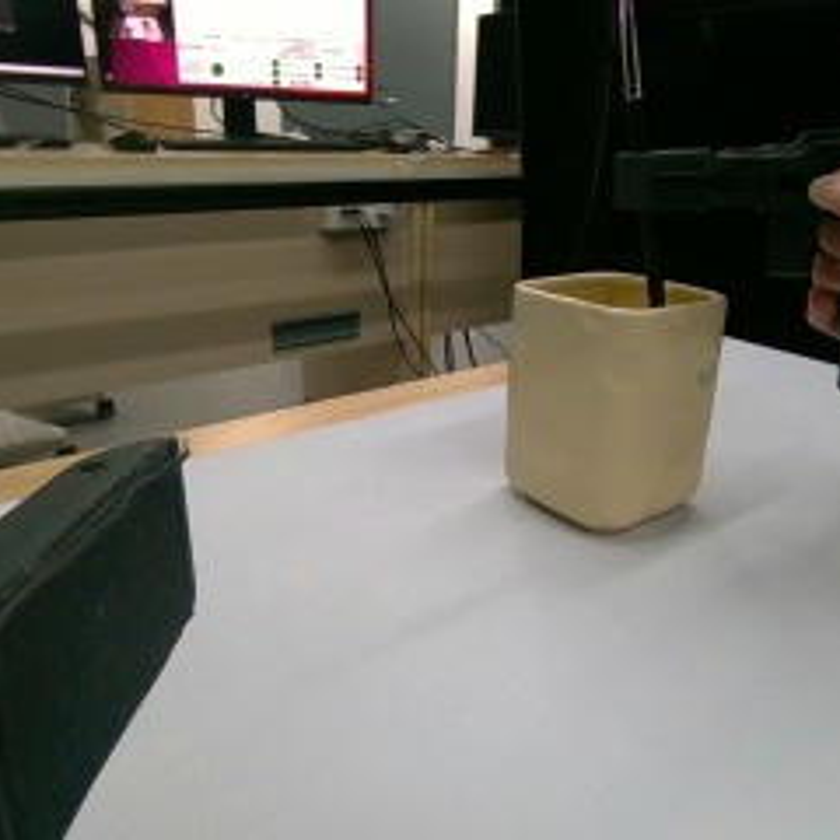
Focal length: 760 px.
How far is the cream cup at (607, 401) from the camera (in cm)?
36.3
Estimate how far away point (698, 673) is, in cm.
27.2
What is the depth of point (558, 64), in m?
1.358
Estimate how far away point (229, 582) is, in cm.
31.9
